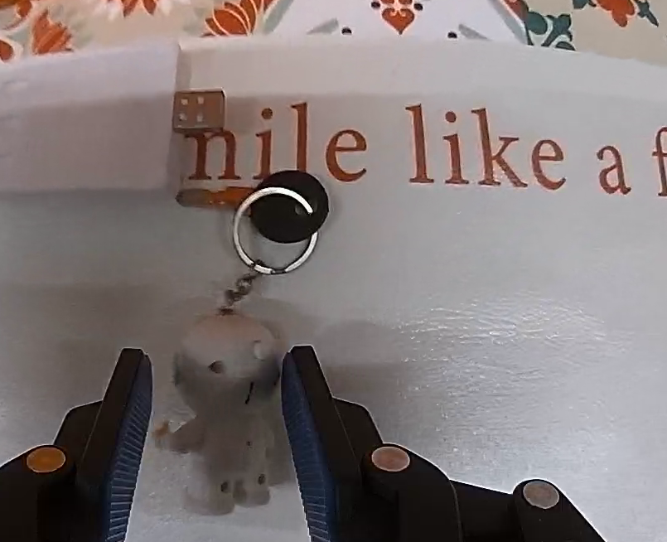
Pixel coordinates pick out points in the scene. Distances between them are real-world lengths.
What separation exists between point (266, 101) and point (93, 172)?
2.27 inches

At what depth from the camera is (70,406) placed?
139 mm

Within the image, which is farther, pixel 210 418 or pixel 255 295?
pixel 255 295

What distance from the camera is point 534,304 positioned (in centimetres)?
14.6

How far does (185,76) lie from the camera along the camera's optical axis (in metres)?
0.146

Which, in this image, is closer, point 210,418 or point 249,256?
point 210,418

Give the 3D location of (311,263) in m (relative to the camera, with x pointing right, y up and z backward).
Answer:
(-0.006, 0.002, -0.146)

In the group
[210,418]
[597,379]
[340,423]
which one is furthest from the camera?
[597,379]

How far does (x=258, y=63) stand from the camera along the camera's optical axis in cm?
15.4

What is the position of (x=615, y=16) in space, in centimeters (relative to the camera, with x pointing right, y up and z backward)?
(11.6, 9.2, -16.0)

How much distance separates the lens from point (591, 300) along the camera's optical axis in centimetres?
14.6

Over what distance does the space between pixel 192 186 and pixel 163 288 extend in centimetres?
3.2

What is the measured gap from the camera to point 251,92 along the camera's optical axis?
0.500 ft

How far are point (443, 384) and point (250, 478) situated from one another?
59 millimetres

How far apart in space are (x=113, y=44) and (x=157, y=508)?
0.156 meters

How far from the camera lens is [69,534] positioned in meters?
0.061

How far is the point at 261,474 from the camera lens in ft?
0.429

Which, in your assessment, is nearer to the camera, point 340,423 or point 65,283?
point 340,423

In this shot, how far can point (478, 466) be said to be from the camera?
14.0 cm

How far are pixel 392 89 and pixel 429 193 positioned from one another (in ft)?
0.114

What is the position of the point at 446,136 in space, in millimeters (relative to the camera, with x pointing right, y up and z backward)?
(36, 40, -152)

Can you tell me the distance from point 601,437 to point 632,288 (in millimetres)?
47

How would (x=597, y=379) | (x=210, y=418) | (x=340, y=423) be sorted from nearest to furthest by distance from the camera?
1. (x=340, y=423)
2. (x=210, y=418)
3. (x=597, y=379)
